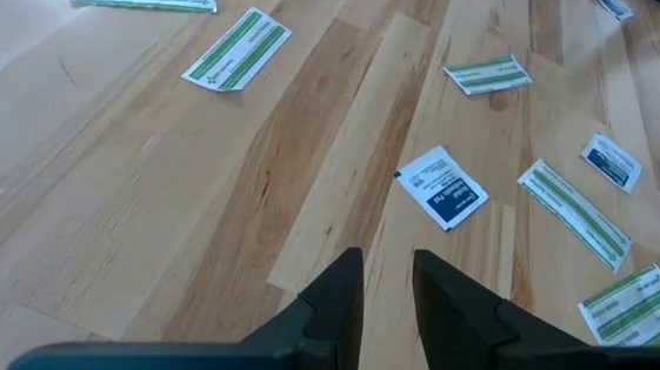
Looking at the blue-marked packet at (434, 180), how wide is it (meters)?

Approx. 0.051 m.

